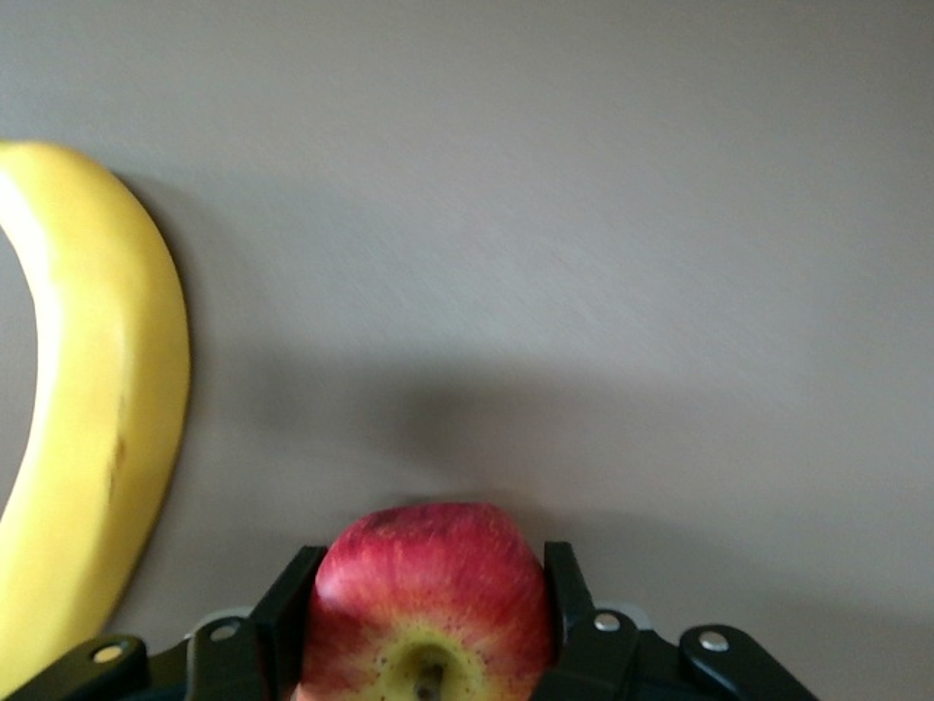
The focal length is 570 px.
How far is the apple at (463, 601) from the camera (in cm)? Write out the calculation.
True span: about 5.4 cm
Edge pixels: (310, 601), (547, 601)
Apparent span = 547 - 310 = 237 px
Distance from the camera = focal length * true span / apparent span = 570 * 5.4 / 237 = 13.0 cm
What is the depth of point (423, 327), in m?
0.196
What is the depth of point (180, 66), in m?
0.198
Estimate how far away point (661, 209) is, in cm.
19.4
